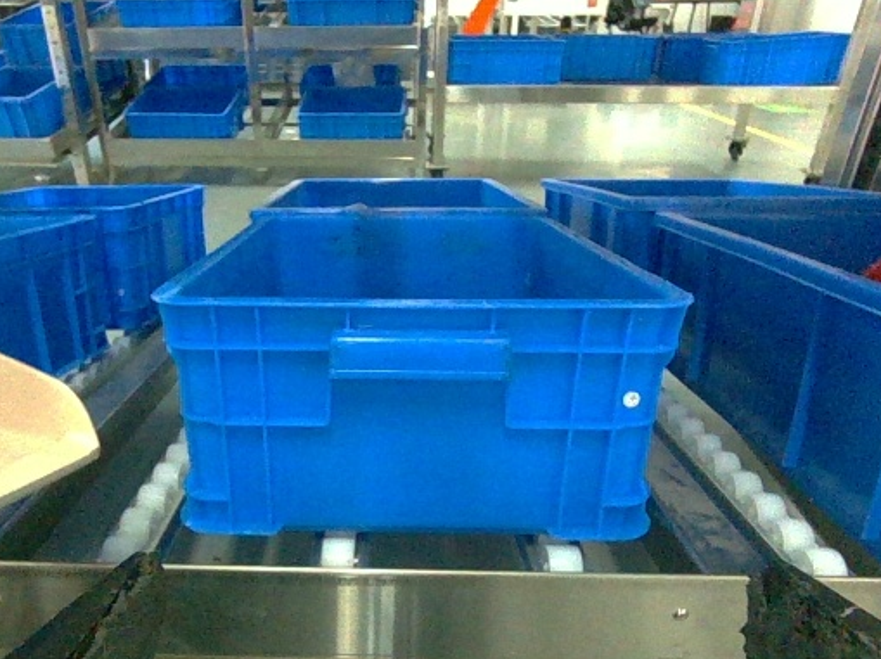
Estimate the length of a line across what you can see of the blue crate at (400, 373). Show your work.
Actual span ~ 28.7 cm
Edge pixels: (179, 370), (660, 377)
Span in pixels = sqrt((660 - 179)**2 + (377 - 370)**2) = 481 px
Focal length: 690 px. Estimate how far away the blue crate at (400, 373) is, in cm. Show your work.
Distance = focal length * actual span / span in pixels = 690 * 28.7 / 481 = 41.2 cm
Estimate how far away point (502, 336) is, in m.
0.39
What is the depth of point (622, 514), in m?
0.45
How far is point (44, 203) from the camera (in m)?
1.19
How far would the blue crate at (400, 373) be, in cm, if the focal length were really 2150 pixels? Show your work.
Distance = focal length * actual span / span in pixels = 2150 * 28.7 / 481 = 128.3 cm
